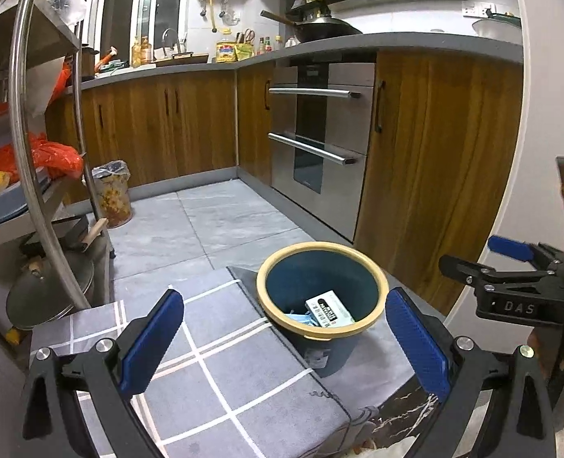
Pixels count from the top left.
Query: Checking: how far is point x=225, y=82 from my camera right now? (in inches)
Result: The depth is 52.2 inches.
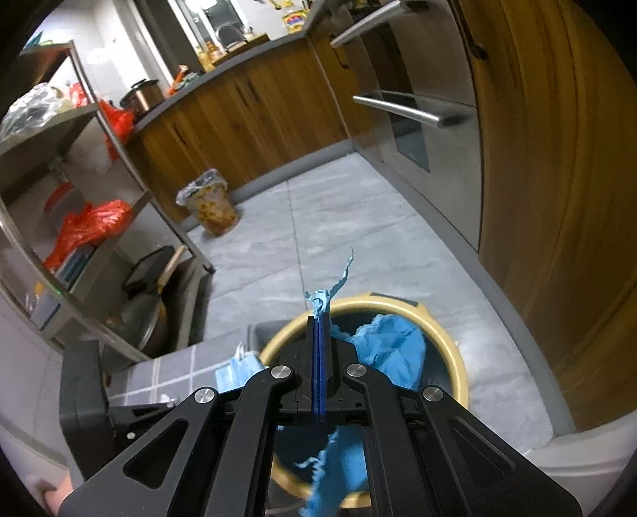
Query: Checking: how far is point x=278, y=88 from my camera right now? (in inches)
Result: The depth is 39.8 inches.
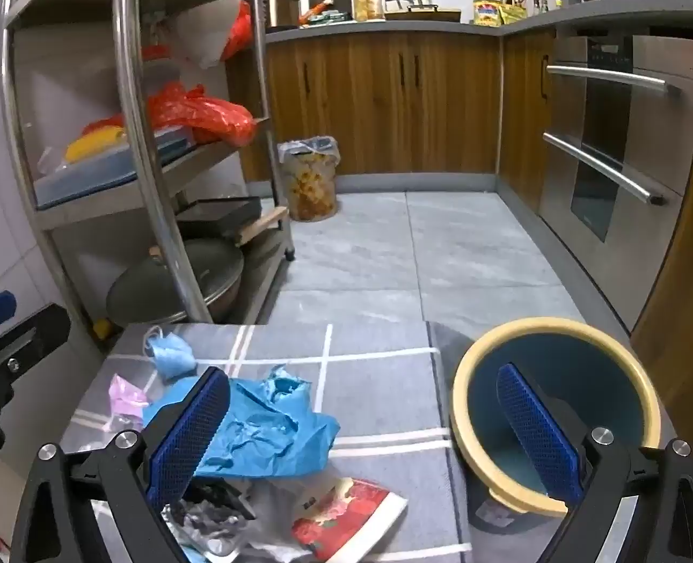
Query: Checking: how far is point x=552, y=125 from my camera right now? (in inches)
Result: The depth is 30.4 inches.
